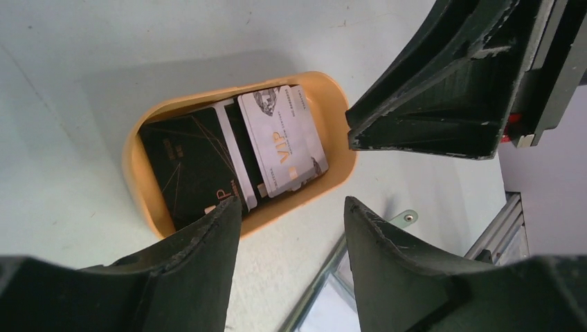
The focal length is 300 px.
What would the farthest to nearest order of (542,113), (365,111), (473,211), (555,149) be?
(555,149)
(473,211)
(365,111)
(542,113)

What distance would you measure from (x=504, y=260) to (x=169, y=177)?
0.671 metres

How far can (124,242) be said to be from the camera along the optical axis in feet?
0.650

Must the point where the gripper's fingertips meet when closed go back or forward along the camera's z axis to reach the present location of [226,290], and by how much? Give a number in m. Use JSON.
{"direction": "back", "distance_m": 0.035}

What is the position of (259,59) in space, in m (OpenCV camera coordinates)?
(-0.032, -0.096, 0.264)

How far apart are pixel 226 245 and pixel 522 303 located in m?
0.095

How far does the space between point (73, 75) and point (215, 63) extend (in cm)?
9.6

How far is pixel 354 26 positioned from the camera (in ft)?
1.118

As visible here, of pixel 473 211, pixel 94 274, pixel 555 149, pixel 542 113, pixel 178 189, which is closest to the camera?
pixel 94 274

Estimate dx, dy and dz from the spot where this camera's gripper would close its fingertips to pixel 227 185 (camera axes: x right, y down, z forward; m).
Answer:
(-0.049, -0.004, 0.072)

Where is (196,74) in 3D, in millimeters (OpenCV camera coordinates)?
(-77, -72, 230)

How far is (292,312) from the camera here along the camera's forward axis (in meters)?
0.280

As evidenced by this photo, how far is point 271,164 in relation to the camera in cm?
24.4

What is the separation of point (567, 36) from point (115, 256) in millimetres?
269

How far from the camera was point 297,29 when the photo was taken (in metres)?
0.291

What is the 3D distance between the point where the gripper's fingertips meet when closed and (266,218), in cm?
7.5

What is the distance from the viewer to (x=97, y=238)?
0.189 meters

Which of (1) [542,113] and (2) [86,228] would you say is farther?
(2) [86,228]

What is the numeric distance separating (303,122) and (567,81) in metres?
0.181

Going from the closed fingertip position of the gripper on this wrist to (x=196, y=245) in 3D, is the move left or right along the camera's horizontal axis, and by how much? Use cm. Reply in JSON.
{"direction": "left", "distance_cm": 2.7}

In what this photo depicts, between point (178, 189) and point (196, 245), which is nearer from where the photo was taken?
point (196, 245)

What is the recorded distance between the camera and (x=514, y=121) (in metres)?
0.160

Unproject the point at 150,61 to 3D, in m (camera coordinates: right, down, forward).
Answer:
(-0.103, -0.075, 0.210)

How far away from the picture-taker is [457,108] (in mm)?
160

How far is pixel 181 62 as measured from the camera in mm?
223

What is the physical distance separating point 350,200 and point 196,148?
12.2 centimetres

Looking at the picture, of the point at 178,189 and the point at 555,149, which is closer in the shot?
the point at 178,189
